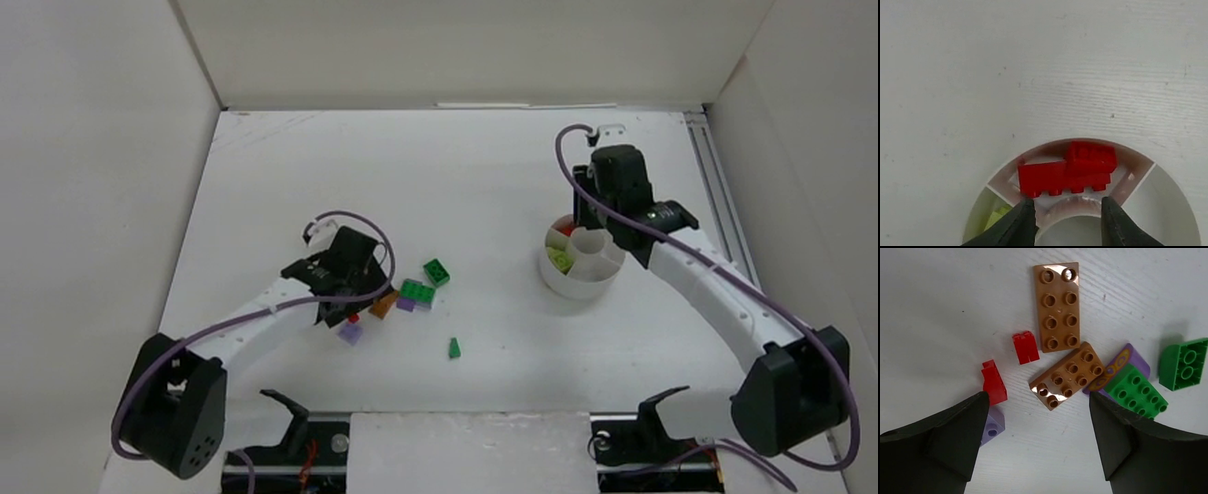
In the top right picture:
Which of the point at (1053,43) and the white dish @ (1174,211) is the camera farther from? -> the point at (1053,43)
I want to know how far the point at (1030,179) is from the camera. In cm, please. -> 23.8 centimetres from the camera.
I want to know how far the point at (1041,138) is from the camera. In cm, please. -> 31.2 centimetres.
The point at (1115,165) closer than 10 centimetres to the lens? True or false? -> false
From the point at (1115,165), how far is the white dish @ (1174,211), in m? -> Best guess: 0.049 metres.
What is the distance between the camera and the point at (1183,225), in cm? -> Roughly 21.1 centimetres from the viewpoint.
